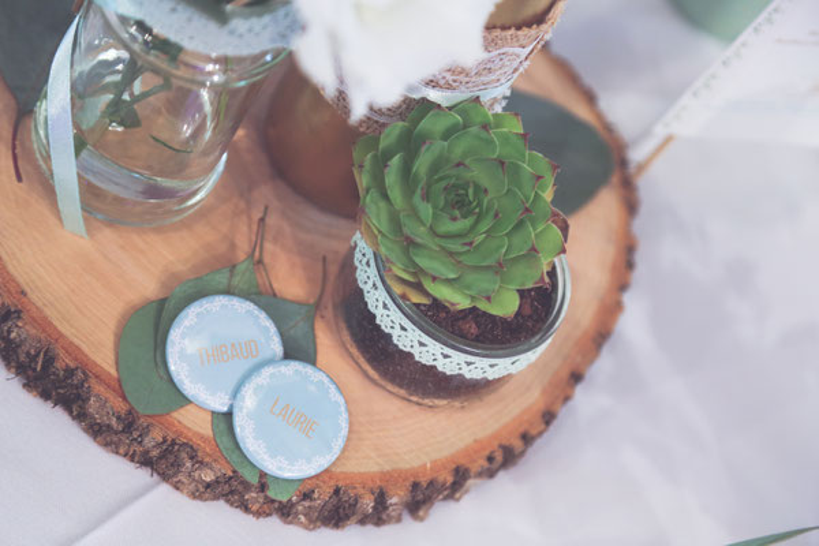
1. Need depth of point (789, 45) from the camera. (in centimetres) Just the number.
50.7
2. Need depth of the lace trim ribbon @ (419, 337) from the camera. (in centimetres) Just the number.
39.1
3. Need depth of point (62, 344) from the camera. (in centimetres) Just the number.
40.3
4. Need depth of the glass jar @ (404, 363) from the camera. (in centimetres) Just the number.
41.6
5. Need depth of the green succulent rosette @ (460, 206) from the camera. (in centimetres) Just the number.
36.7
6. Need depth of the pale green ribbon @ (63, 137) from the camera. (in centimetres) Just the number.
38.8
